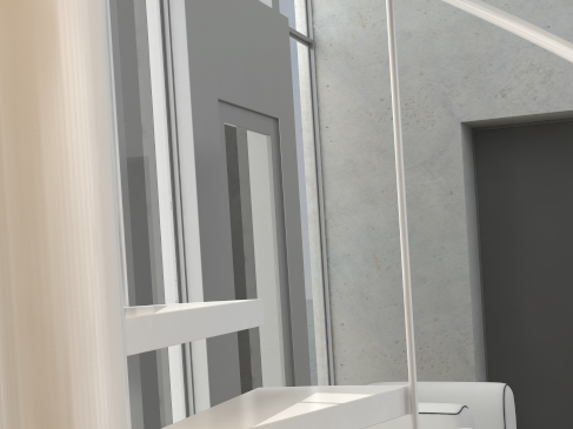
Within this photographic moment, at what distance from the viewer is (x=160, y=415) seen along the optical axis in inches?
175

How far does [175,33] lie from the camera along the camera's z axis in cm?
475

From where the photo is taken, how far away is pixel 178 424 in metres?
1.81

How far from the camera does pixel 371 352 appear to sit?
646 cm

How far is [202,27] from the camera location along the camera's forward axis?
4.90 metres

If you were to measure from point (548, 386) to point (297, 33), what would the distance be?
2666mm

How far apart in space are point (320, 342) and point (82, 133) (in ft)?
17.1

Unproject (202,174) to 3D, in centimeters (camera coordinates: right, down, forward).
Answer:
(-38, -18, 477)

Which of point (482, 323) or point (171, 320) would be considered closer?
point (171, 320)

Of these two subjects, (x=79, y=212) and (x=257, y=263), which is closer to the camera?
(x=79, y=212)

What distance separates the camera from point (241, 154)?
17.4 ft

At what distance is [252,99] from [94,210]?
162 inches

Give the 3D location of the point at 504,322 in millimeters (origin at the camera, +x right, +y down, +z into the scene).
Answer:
(1373, 682, 6521)

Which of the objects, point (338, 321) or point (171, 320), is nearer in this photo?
point (171, 320)

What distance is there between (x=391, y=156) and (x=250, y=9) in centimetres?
147

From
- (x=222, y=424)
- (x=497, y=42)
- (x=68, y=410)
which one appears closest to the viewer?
(x=68, y=410)

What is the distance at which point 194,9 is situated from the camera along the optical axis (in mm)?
4832

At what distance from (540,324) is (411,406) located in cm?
448

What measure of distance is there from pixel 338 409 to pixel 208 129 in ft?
10.0

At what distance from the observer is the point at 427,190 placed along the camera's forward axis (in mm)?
6366

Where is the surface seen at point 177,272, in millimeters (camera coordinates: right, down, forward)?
(-490, 260, 4686)

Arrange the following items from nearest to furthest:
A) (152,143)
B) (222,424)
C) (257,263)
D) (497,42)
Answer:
(222,424), (152,143), (257,263), (497,42)

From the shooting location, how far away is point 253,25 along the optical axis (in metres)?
5.50
